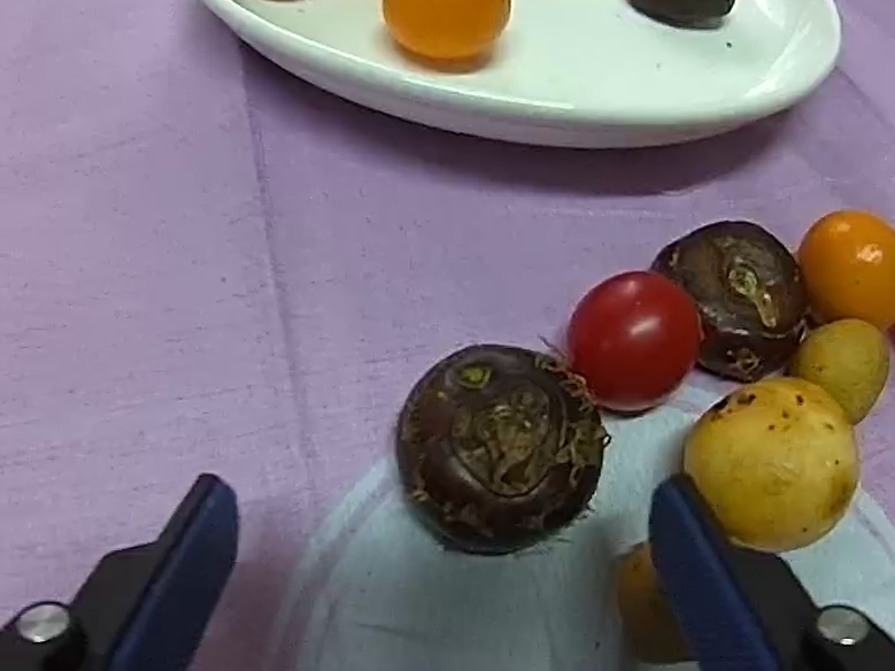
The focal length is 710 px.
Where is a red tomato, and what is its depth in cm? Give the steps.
Location: (634, 337)
Opposite edges: (593, 287), (674, 389)
Size in the image = √((674 − 593)² + (389 − 287)²) = 130 px
Real size ≈ 2.8 cm
Distance = focal length × real size ÷ size in the image = 710 × 2.8 ÷ 130 = 15.3 cm
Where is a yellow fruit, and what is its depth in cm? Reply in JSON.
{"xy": [772, 461], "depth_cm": 12.0}
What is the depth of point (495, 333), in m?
0.17
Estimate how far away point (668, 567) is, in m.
0.10
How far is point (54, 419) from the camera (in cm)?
14.1
